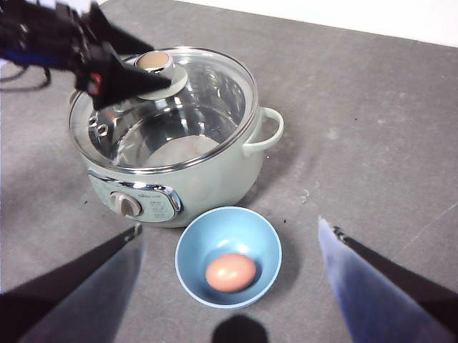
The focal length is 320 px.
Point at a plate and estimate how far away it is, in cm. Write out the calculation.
Location: (187, 244)
Edge pixels: (174, 257), (282, 257)
Apparent size = 282 - 174 = 108 px
Actual size ≈ 12.2 cm
Depth = focal length * actual size / apparent size = 320 * 12.2 / 108 = 36.1 cm
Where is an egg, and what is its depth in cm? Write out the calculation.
Location: (230, 271)
Edge pixels: (205, 272), (255, 272)
Apparent size = 255 - 205 = 50 px
Actual size ≈ 5.8 cm
Depth = focal length * actual size / apparent size = 320 * 5.8 / 50 = 37.1 cm
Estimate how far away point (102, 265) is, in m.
0.09
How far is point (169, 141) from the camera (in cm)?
53.2
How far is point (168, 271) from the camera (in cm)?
41.2
